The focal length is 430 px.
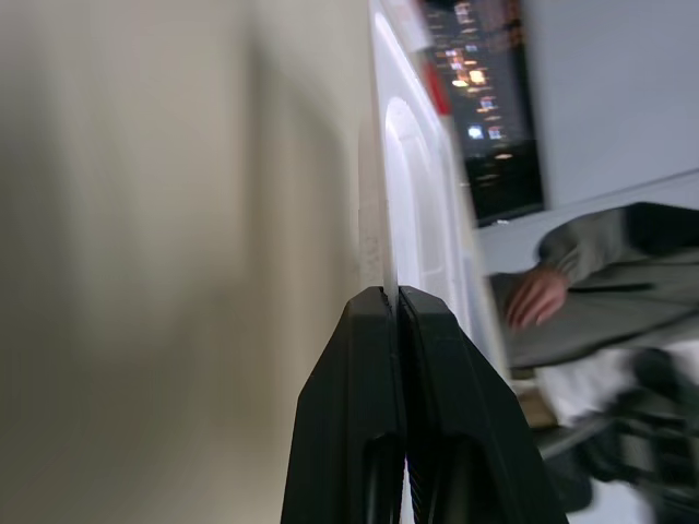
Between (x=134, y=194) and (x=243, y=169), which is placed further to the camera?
(x=243, y=169)

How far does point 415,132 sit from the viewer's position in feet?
0.664

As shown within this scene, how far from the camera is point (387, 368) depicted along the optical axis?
0.066m

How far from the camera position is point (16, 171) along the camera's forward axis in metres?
0.076

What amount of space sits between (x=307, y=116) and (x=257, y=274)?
0.093m

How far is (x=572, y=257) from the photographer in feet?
2.951

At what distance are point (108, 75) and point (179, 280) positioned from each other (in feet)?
0.164

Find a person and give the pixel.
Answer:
[568, 296]

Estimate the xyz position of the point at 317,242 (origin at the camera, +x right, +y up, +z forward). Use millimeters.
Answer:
(-13, 8, 176)

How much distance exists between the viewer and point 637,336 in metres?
0.890

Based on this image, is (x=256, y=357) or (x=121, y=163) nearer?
(x=121, y=163)

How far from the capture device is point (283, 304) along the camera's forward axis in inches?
5.64

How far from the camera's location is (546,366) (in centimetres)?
93.0

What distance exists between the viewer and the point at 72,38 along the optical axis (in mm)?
92

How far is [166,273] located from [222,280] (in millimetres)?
19

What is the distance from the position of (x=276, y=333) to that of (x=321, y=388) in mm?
73

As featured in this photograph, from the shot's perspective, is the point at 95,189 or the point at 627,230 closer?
the point at 95,189

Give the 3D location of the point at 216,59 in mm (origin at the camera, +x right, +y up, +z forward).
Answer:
(-44, 67, 141)
